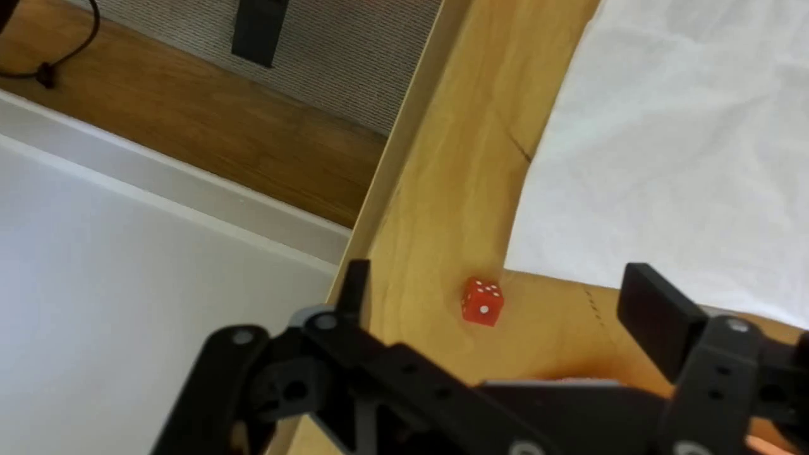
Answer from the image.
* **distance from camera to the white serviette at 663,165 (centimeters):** 19.7
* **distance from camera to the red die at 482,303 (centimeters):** 21.0
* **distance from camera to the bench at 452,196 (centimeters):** 20.6
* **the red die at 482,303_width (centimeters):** 1.9
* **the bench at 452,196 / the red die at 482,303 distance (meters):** 0.050
